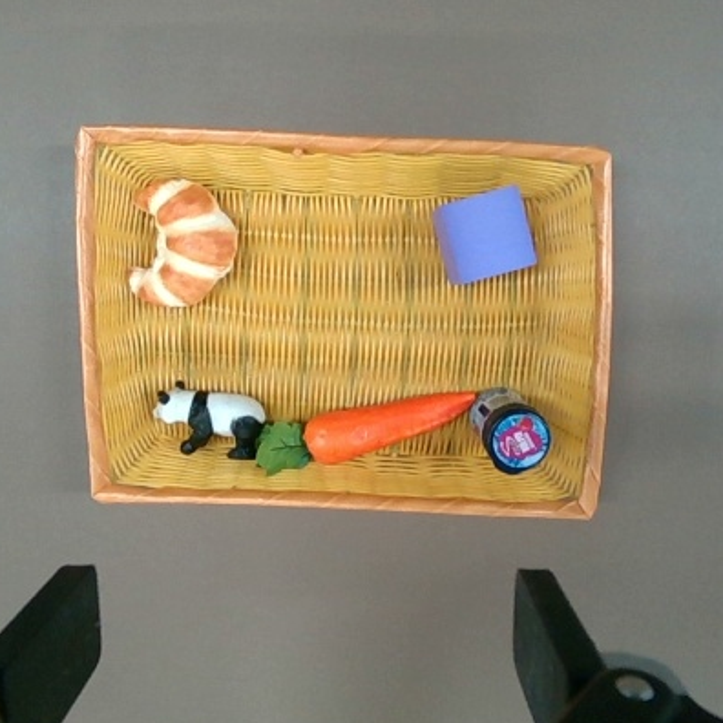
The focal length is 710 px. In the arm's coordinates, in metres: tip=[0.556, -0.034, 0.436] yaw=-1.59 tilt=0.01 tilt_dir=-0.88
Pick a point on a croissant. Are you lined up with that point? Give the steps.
Croissant: at (196, 234)
Where the gripper would land: (335, 376)
Error right in the image ≈ -0.102 m
Error up in the image ≈ 0.116 m
Image right, in the arm's axes = (cos(yaw), sin(yaw)) = (cos(-1.59), sin(-1.59)) = (-0.019, -1.000)
Image up, in the arm's axes = (-sin(yaw), cos(yaw)) = (1.000, -0.019)
Move = error right × image right + error up × image up = -0.102 × (-0.019, -1.000) + 0.116 × (1.000, -0.019) = (0.118, 0.100) m
Goal = tip + move = (0.556, -0.034) + (0.118, 0.100) = (0.674, 0.066) m
Length of the move = √(0.118² + 0.100²) = 0.155 m
Lined up (within 0.02 m)? 0.155 ≥ 0.02, so no
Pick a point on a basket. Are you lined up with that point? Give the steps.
Basket: at (335, 313)
Where the gripper would land: (335, 376)
Error right in the image ≈ 0.000 m
Error up in the image ≈ 0.053 m
Image right, in the arm's axes = (cos(yaw), sin(yaw)) = (cos(-1.59), sin(-1.59)) = (-0.019, -1.000)
Image up, in the arm's axes = (-sin(yaw), cos(yaw)) = (1.000, -0.019)
Move = error right × image right + error up × image up = 0.000 × (-0.019, -1.000) + 0.053 × (1.000, -0.019) = (0.053, -0.001) m
Goal = tip + move = (0.556, -0.034) + (0.053, -0.001) = (0.609, -0.035) m
Length of the move = √(0.053² + (-0.001)²) = 0.053 m
Lined up (within 0.02 m)? 0.053 ≥ 0.02, so no
